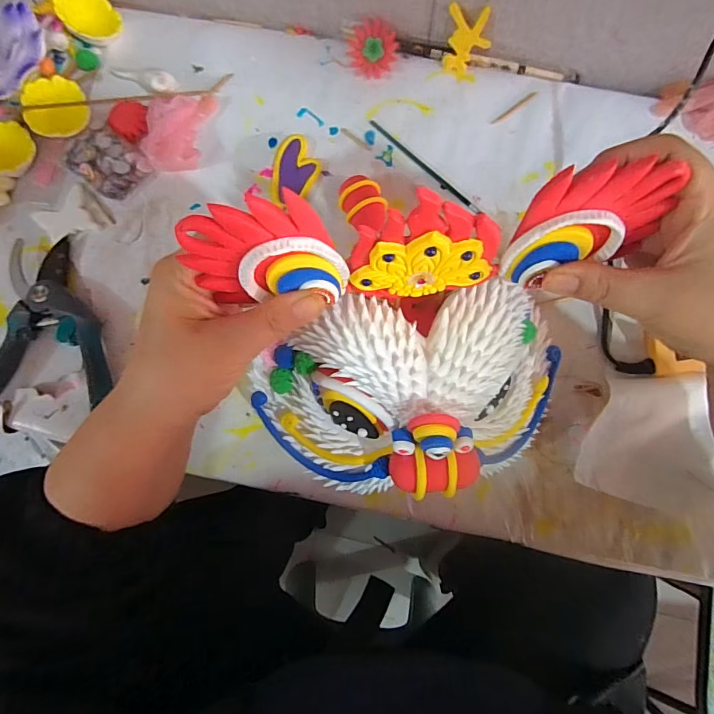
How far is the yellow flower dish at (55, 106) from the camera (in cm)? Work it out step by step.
Opposite edges: (21, 108), (90, 108)
Actual size ~ 6.5 cm
Size in pixels = 90 - 21 = 69 px
Focal length ~ 430 px
Distance from the camera = focal length * actual size / size in pixels = 430 * 6.5 / 69 = 40.5 cm
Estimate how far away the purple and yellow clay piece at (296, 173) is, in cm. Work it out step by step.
Opposite edges: (299, 134), (299, 196)
Actual size ~ 5.8 cm
Size in pixels = 196 - 134 = 62 px
Distance from the camera = focal length * actual size / size in pixels = 430 * 5.8 / 62 = 40.2 cm
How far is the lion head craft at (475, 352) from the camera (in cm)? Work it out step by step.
Opposite edges: (174, 229), (686, 184)
Actual size ~ 30.4 cm
Size in pixels = sqrt((686 - 174)**2 + (229 - 184)**2) = 514 px
Distance from the camera = focal length * actual size / size in pixels = 430 * 30.4 / 514 = 25.4 cm
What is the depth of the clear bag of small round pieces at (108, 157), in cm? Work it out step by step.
Opposite edges: (77, 137), (137, 188)
Actual size ~ 7.5 cm
Size in pixels = sqrt((137 - 77)**2 + (188 - 137)**2) = 79 px
Distance from the camera = focal length * actual size / size in pixels = 430 * 7.5 / 79 = 40.8 cm
